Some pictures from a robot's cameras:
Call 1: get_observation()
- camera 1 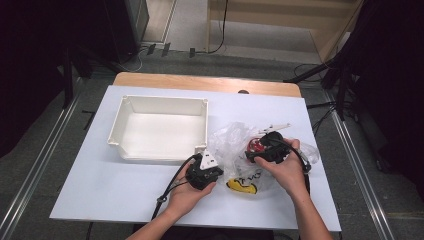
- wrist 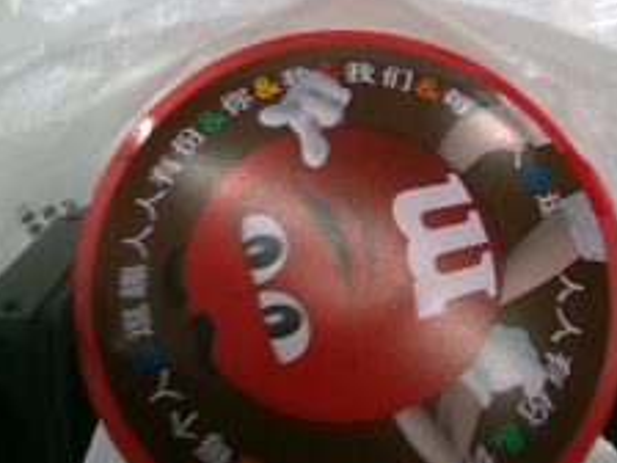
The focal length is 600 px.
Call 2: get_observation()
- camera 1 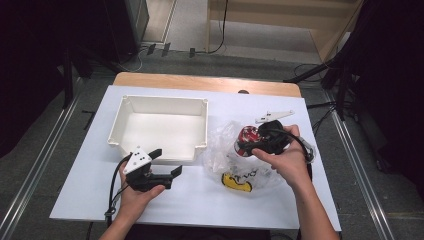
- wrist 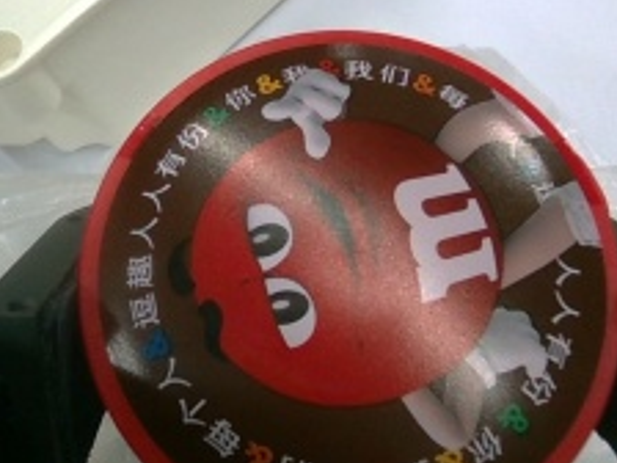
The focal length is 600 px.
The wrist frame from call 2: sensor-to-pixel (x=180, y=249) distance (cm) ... 7
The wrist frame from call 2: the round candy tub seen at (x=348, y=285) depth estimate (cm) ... 8
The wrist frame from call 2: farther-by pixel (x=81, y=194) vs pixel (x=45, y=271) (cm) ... 16
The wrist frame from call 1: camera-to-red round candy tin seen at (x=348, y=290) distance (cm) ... 7
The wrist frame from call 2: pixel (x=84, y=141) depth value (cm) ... 24
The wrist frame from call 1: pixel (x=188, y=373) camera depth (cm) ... 7
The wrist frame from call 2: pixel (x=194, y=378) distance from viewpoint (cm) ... 7
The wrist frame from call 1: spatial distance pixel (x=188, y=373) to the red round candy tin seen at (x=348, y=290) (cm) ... 2
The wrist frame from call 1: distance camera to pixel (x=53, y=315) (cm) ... 7
